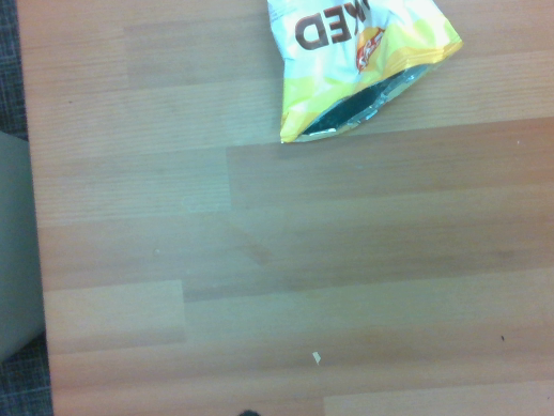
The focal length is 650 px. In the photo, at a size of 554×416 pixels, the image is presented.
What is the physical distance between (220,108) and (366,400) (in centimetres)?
20.7

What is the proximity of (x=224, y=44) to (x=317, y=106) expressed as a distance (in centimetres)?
7.9

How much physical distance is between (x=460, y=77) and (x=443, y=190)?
0.07 m

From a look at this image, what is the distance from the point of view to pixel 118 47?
417 millimetres

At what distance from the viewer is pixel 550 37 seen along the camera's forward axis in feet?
1.34

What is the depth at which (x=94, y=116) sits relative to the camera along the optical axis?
1.371ft

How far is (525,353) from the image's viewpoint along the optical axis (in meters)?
0.41

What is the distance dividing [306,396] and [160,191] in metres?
0.16

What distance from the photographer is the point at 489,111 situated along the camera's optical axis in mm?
410

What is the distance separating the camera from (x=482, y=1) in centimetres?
41.0

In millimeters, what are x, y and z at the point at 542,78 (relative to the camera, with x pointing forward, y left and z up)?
(409, -169, 82)

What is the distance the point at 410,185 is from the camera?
41.2cm

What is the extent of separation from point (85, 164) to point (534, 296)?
29.7cm

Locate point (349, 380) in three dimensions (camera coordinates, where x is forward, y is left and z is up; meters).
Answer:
(0.413, -0.046, -0.109)

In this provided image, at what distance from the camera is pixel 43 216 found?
0.42m

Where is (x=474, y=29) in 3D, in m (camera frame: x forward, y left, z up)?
(0.410, -0.126, 0.114)

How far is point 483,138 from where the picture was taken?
0.41 m

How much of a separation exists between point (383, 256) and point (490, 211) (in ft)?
0.24
